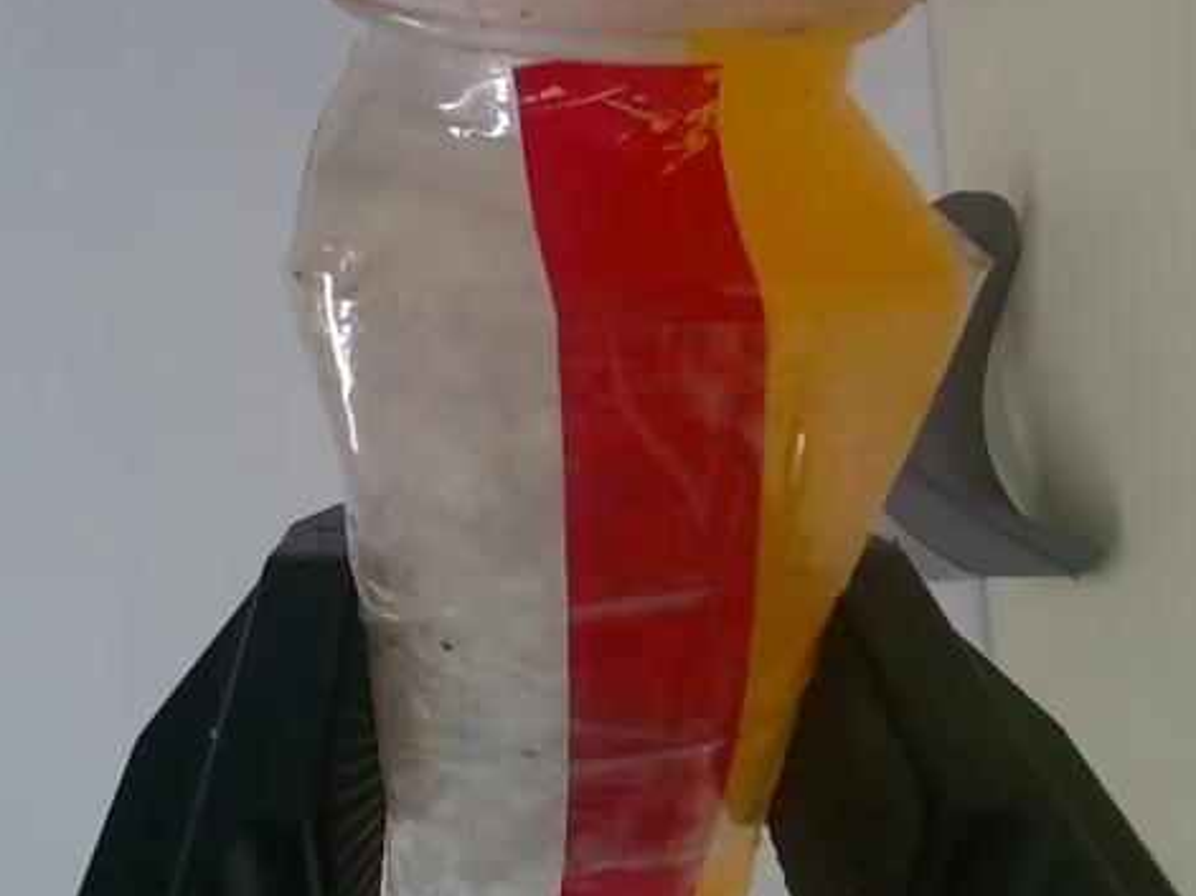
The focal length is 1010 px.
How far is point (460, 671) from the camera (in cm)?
6.9
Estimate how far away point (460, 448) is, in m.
0.061
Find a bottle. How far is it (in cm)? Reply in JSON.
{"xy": [686, 219], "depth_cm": 5.8}
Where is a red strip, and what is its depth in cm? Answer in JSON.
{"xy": [664, 338], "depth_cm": 5.6}
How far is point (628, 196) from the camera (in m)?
0.059
